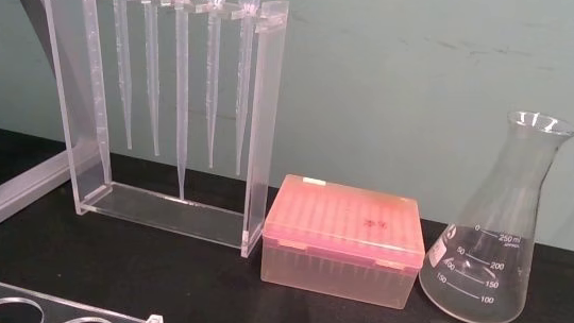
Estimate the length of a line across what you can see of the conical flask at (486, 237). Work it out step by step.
True span ≈ 15.7 cm
Endpoints: (462, 321), (524, 111)
Span in the image = √((524 - 462)² + (321 - 111)²) = 219 px
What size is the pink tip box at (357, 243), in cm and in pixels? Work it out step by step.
True span ≈ 11.5 cm
Endpoints: (263, 225), (423, 257)
Span in the image = √((423 - 263)² + (257 - 225)²) = 163 px
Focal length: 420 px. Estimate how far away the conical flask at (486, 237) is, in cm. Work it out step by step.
Distance from the camera = focal length × true span / span in the image = 420 × 15.7 / 219 = 30.1 cm
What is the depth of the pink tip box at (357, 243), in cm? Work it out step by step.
Distance from the camera = focal length × true span / span in the image = 420 × 11.5 / 163 = 29.6 cm
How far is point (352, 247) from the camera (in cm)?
29.7
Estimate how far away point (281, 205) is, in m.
0.321
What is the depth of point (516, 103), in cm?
65.2
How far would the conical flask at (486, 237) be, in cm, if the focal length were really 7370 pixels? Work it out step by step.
Distance from the camera = focal length × true span / span in the image = 7370 × 15.7 / 219 = 528.4 cm
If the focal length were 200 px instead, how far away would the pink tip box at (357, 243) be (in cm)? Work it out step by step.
Distance from the camera = focal length × true span / span in the image = 200 × 11.5 / 163 = 14.1 cm
